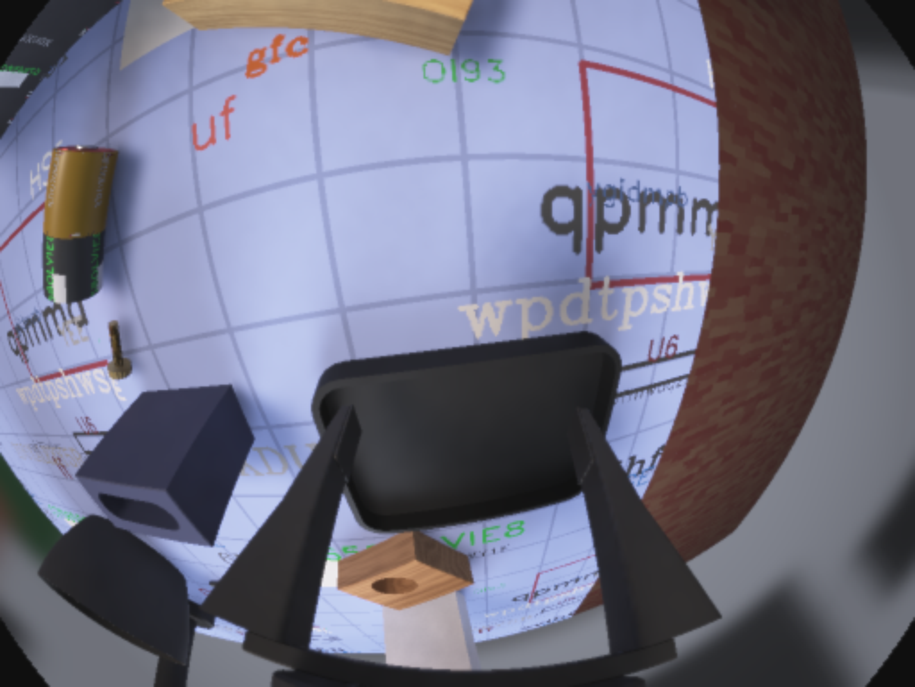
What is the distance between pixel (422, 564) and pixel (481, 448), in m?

0.086

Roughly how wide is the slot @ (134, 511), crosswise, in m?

0.016

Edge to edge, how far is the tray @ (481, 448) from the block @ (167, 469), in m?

0.041

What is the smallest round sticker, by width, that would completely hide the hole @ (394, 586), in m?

0.032

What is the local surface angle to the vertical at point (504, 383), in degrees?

90

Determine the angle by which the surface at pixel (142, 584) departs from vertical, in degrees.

13

